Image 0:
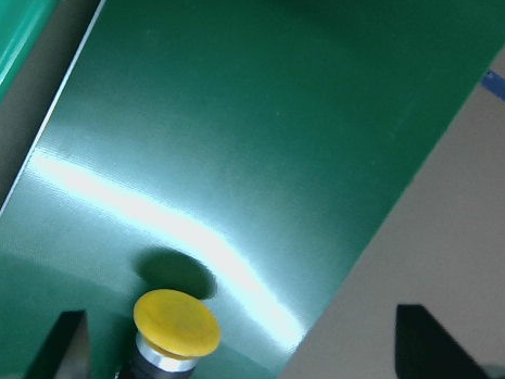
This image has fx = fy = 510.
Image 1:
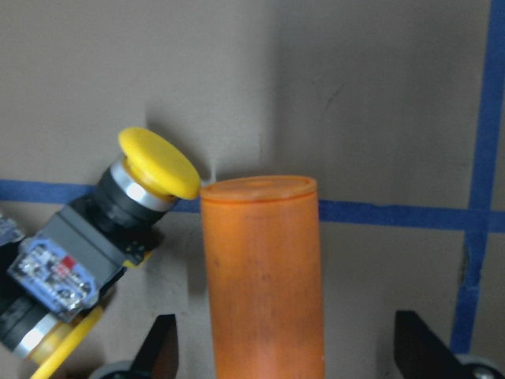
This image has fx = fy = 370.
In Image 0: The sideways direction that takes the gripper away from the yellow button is right.
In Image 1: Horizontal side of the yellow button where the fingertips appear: right
